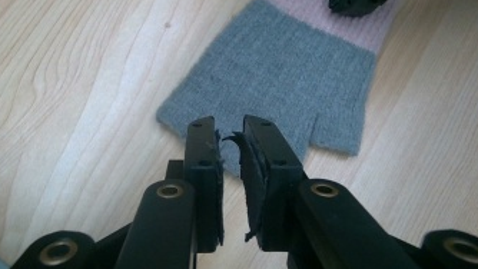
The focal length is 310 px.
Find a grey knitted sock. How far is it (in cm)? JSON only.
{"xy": [282, 70], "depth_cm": 20.0}
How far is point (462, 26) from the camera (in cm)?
20.9
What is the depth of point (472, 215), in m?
0.18
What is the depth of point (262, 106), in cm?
19.5
